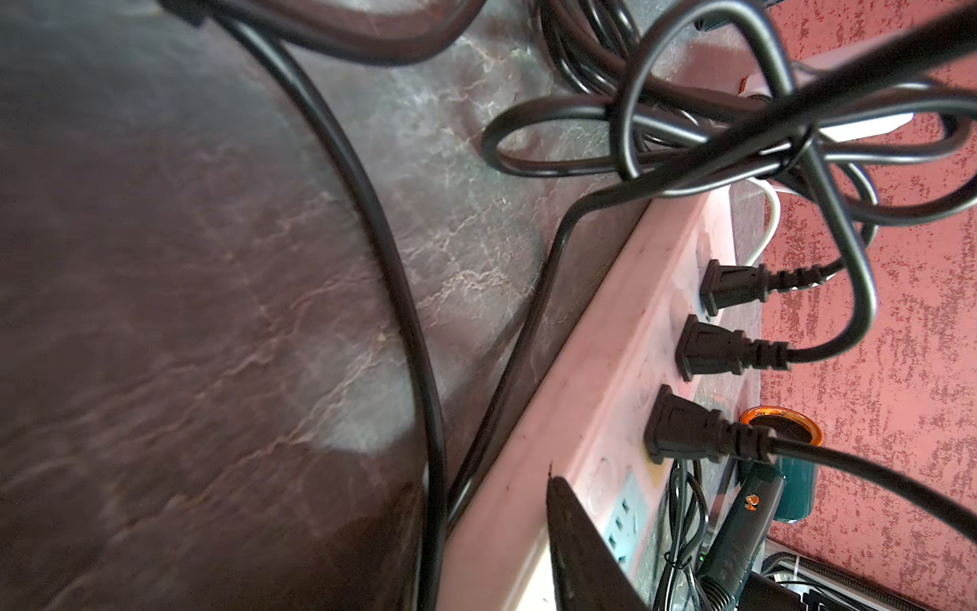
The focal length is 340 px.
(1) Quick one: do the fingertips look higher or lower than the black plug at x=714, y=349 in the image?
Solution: Lower.
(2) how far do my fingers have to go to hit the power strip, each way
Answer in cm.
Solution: 2.7 centimeters to the right / 0.8 centimeters up / 1.3 centimeters forward.
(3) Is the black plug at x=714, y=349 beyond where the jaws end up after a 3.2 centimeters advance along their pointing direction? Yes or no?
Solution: Yes.
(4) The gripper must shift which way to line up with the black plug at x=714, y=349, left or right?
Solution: Right.
